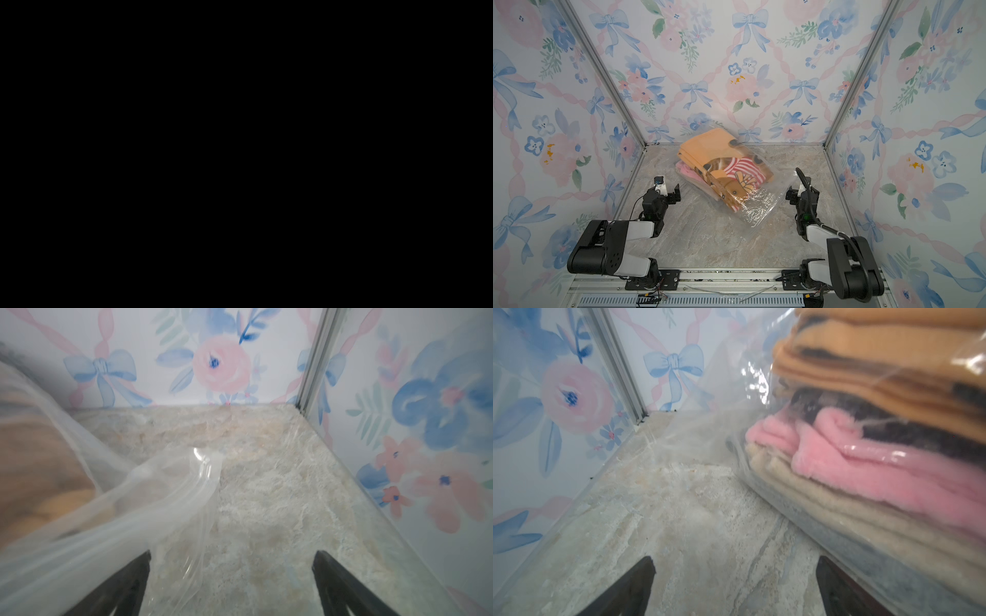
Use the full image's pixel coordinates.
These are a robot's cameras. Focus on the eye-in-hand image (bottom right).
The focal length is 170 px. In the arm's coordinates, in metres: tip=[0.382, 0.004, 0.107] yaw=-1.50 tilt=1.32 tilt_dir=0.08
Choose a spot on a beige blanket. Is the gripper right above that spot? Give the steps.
Beige blanket: pixel (826, 505)
Spot straight below the gripper: (741, 605)
Offset right in the picture: about 0.071 m
Offset up in the picture: about 0.046 m
Picture right, in the arm's axes = (cos(yaw), sin(yaw)) = (cos(-1.50), sin(-1.50)) = (0.071, -0.997)
Picture up, in the arm's axes = (-sin(yaw), cos(yaw)) = (0.997, 0.071)
Move = offset right * picture right + offset up * picture up = 0.071 * (0.071, -0.997) + 0.046 * (0.997, 0.071) = (0.051, -0.068) m
New position = tip + move = (0.382, 0.004) + (0.051, -0.068) = (0.433, -0.064) m
Length of the move = sqrt(0.051^2 + (-0.068)^2) = 0.085 m
Lined up (within 0.02 m)? 0.085 >= 0.02, so no
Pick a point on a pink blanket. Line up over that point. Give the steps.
Pink blanket: pixel (879, 472)
Spot straight below the gripper: (741, 605)
Offset right in the picture: about 0.099 m
Offset up in the picture: about 0.046 m
Picture right, in the arm's axes = (cos(yaw), sin(yaw)) = (cos(-1.50), sin(-1.50)) = (0.071, -0.997)
Picture up, in the arm's axes = (-sin(yaw), cos(yaw)) = (0.997, 0.071)
Move = offset right * picture right + offset up * picture up = 0.099 * (0.071, -0.997) + 0.046 * (0.997, 0.071) = (0.053, -0.095) m
New position = tip + move = (0.382, 0.004) + (0.053, -0.095) = (0.435, -0.091) m
Length of the move = sqrt(0.053^2 + (-0.095)^2) = 0.109 m
Already lined up (within 0.02 m)? 0.109 >= 0.02, so no
